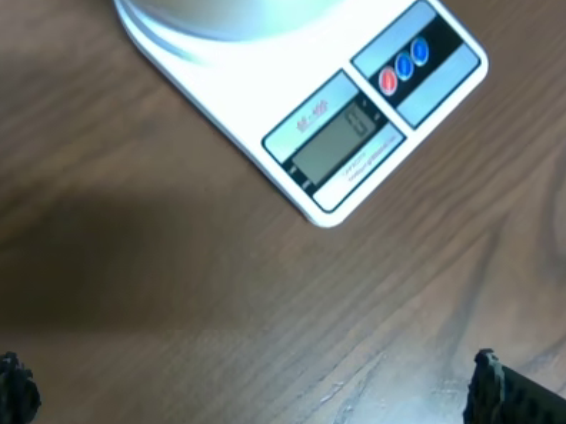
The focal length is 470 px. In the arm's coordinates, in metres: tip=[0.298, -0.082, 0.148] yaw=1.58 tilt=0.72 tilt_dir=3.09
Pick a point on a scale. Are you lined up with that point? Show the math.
Scale: at (329, 66)
Spot straight below the gripper: (238, 364)
Gap right in the image: about 0.048 m
Gap up in the image: about 0.163 m
Image right, in the arm's axes = (cos(yaw), sin(yaw)) = (cos(1.58), sin(1.58)) = (-0.009, 1.000)
Image up, in the arm's axes = (-sin(yaw), cos(yaw)) = (-1.000, -0.009)
Move = gap right * image right + gap up * image up = 0.048 * (-0.009, 1.000) + 0.163 * (-1.000, -0.009) = (-0.163, 0.047) m
Goal = tip + move = (0.298, -0.082) + (-0.163, 0.047) = (0.135, -0.035) m
Length of the move = sqrt((-0.163)^2 + 0.047^2) = 0.170 m
Lined up (within 0.02 m)? 0.170 >= 0.02, so no
